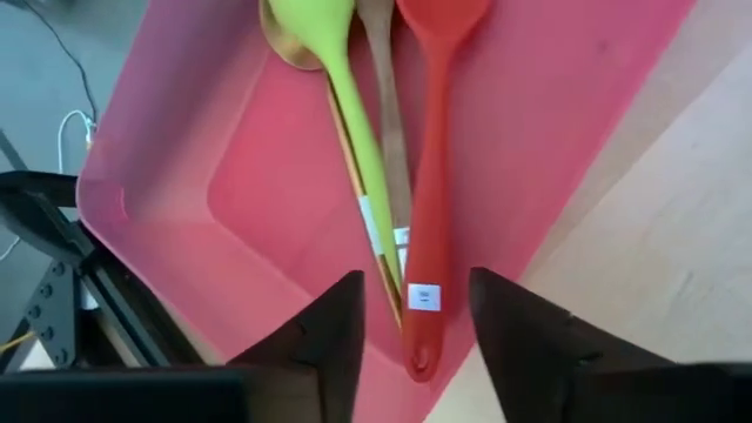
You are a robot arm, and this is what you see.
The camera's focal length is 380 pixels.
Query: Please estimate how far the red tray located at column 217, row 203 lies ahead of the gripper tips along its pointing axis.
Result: Around 4.7 inches to go.
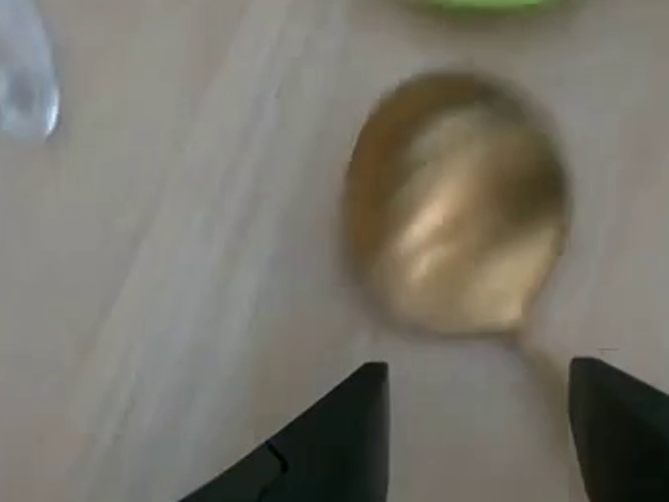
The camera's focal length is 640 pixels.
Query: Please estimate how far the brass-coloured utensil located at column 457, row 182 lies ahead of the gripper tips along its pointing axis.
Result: Around 1.7 inches to go.
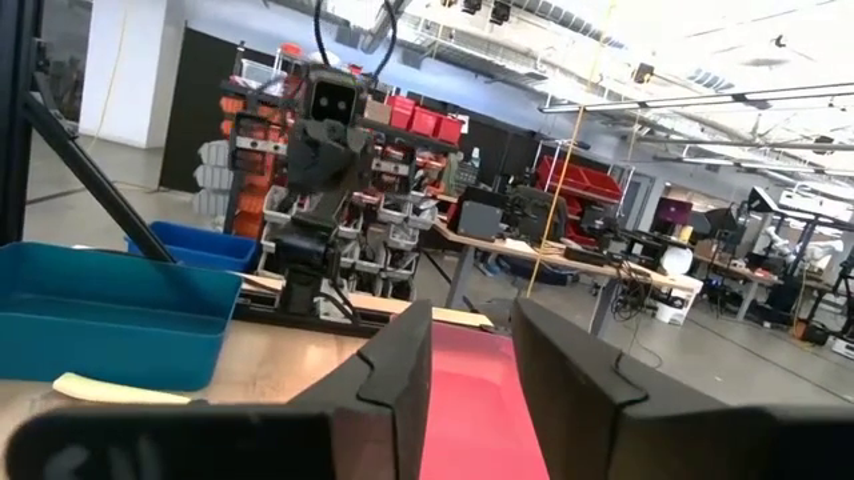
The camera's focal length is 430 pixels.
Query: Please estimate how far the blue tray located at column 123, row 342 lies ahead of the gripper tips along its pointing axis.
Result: Around 9.5 inches to go.
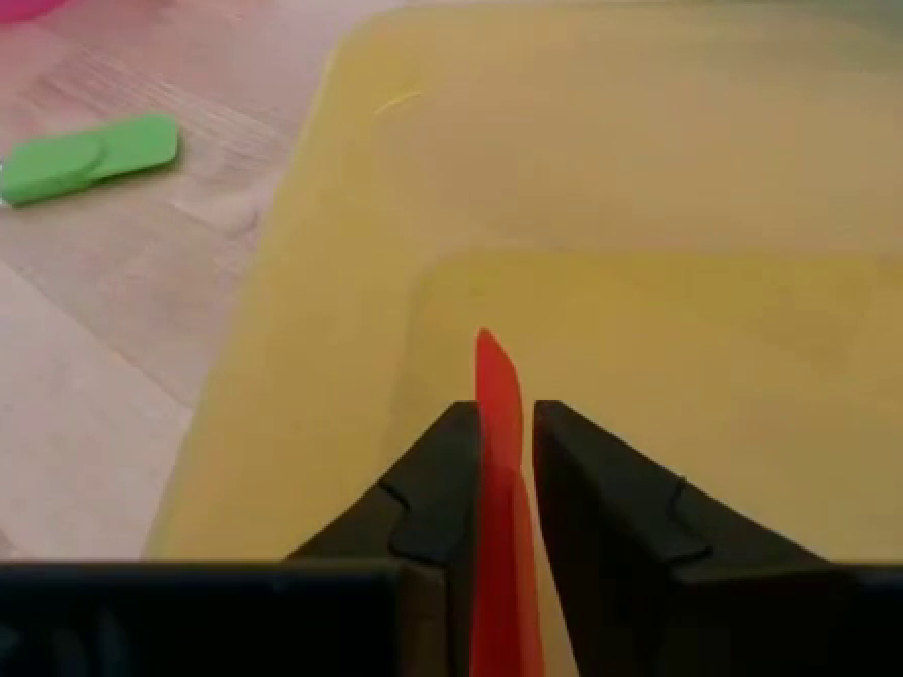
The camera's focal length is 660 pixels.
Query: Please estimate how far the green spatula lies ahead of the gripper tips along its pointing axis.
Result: Around 5.3 inches to go.
